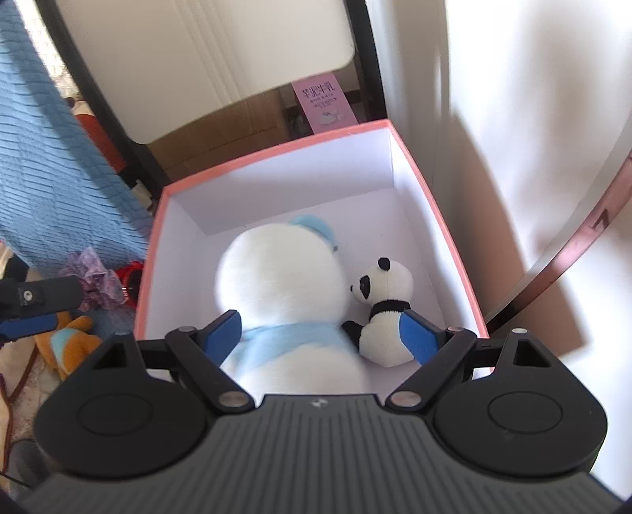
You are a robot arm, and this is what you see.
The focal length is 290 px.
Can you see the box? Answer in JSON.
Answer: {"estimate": true}
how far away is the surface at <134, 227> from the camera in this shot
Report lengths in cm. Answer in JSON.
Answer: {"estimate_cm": 30.1}
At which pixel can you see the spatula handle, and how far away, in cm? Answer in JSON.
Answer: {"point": null, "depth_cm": null}
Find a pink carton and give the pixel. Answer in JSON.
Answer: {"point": [324, 103]}
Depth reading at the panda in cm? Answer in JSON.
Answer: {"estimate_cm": 23.4}
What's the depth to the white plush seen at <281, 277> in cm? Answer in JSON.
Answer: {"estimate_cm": 22.2}
